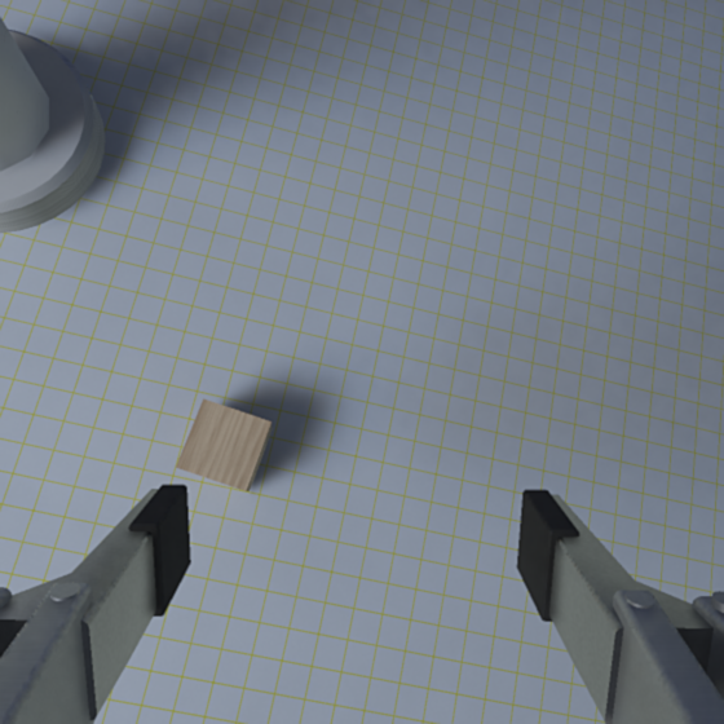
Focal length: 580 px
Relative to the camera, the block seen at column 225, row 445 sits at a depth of 0.221 m.
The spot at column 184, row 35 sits 0.288 m from the camera.
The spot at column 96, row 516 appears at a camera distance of 0.235 m.
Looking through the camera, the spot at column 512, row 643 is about 0.247 m away.
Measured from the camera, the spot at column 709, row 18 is 0.339 m away.
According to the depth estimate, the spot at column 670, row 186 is 0.309 m from the camera.
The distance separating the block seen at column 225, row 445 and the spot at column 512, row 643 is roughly 0.147 m.
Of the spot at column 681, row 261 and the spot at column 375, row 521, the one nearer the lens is the spot at column 375, row 521.
